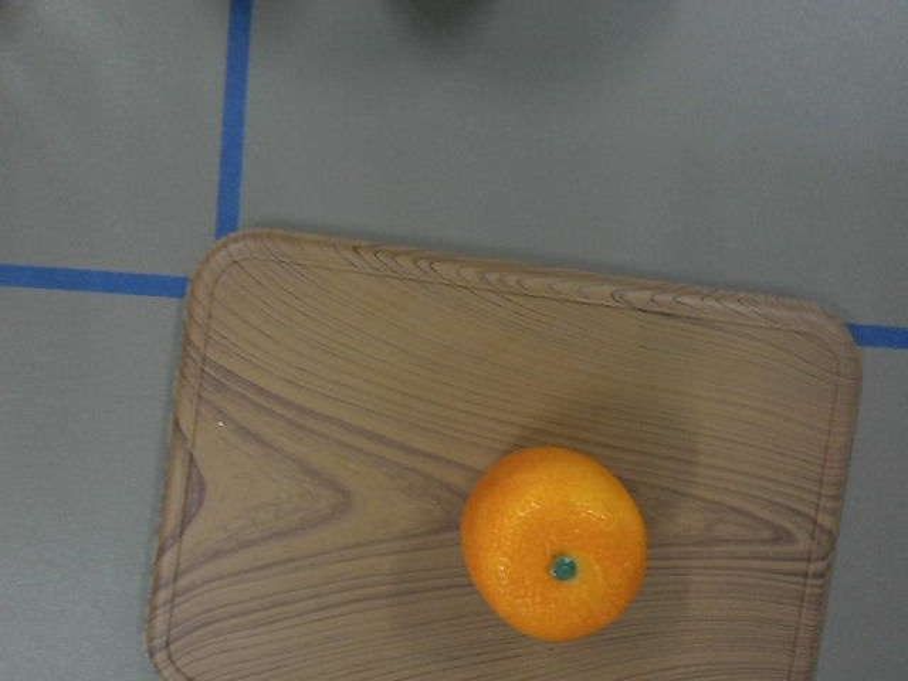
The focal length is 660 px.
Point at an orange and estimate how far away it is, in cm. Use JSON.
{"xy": [554, 531], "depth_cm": 24.2}
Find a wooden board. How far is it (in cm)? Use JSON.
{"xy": [358, 376], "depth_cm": 29.3}
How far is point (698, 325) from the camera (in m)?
0.29
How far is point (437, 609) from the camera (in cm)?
29.5
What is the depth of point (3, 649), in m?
0.30
